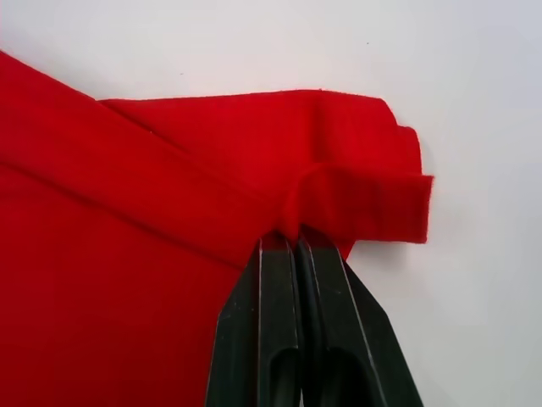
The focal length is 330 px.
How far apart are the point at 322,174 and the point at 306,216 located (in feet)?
0.04

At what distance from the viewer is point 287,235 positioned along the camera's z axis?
0.09m

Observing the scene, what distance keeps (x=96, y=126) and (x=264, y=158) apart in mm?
57

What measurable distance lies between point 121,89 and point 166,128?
3.2 centimetres

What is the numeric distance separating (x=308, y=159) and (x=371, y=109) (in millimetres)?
29

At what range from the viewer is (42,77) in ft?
0.37

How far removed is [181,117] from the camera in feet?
0.38

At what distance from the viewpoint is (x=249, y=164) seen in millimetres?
107

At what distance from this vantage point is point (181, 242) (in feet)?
0.32

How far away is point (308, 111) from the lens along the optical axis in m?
0.11

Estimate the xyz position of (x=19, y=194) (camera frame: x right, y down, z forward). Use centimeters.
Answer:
(-8.0, -0.2, 10.5)

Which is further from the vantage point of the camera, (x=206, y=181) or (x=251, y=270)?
(x=206, y=181)

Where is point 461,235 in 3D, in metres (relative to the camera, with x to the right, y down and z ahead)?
(0.056, 0.010, 0.096)

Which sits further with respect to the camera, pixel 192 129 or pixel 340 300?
pixel 192 129

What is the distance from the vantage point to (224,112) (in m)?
0.12

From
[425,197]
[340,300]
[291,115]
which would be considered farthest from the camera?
[291,115]

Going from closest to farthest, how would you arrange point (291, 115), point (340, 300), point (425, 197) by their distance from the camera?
point (340, 300) → point (425, 197) → point (291, 115)

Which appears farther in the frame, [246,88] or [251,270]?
[246,88]

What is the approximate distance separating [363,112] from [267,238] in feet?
0.19

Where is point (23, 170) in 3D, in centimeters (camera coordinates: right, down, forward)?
(-8.0, -1.0, 10.6)

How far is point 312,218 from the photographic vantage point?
0.09 meters

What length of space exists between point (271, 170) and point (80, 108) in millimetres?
67

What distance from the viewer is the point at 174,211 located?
99 millimetres
